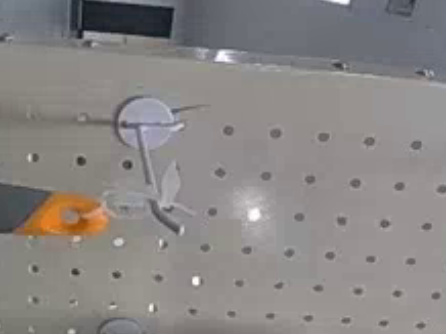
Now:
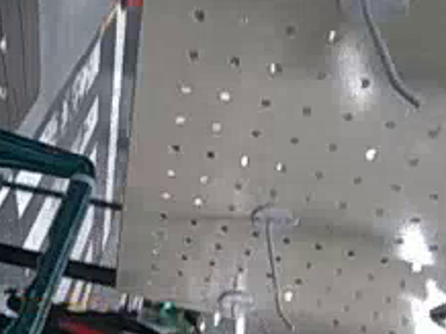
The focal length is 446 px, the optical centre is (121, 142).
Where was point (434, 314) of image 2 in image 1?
out of view
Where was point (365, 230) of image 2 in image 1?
out of view
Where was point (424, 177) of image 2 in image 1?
out of view
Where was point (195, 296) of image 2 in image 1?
out of view
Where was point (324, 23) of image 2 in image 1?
out of view
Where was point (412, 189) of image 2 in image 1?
out of view
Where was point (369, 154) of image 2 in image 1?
out of view
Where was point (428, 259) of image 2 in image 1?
out of view
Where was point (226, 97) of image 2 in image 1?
out of view
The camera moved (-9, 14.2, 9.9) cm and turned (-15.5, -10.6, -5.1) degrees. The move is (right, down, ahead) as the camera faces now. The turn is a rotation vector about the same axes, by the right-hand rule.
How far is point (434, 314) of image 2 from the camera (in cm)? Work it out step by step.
Match in image 1: out of view, so can't triangulate
Depth ~ 29.8 cm
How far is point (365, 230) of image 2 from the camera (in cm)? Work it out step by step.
Match in image 1: out of view, so can't triangulate
Depth ~ 37.9 cm
